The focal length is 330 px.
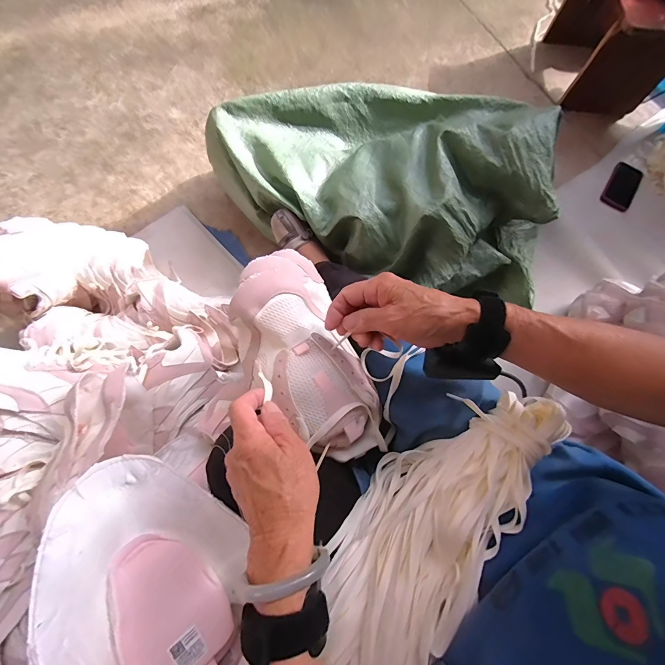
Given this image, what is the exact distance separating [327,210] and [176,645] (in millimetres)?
726

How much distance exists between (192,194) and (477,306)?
924mm

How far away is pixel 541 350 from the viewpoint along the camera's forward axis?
0.284 metres

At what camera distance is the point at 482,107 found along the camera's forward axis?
0.844 m

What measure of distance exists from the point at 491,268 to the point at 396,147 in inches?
13.79

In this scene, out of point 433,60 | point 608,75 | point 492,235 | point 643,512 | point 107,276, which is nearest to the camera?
point 643,512

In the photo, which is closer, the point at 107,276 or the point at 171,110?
the point at 107,276

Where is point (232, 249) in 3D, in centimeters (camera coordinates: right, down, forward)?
(-26.2, -21.7, 87.8)

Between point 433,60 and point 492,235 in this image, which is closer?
point 492,235

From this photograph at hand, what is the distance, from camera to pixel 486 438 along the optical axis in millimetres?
339

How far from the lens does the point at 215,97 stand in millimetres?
1098

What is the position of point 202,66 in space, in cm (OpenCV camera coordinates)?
(-44.9, -91.8, 115.2)

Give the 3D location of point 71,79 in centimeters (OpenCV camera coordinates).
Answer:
(-86.5, -83.7, 110.3)

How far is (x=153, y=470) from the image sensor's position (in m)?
0.324

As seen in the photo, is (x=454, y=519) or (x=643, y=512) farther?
(x=454, y=519)

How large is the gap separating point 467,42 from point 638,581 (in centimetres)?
169.8

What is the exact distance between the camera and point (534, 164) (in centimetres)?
68.9

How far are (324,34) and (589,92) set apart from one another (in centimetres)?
94.3

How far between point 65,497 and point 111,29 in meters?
1.654

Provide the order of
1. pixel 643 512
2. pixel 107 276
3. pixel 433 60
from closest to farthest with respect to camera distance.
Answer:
pixel 643 512, pixel 107 276, pixel 433 60

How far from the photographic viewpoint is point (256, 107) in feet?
2.518

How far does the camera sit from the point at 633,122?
3.769ft

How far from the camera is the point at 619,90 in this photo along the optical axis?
1055 mm
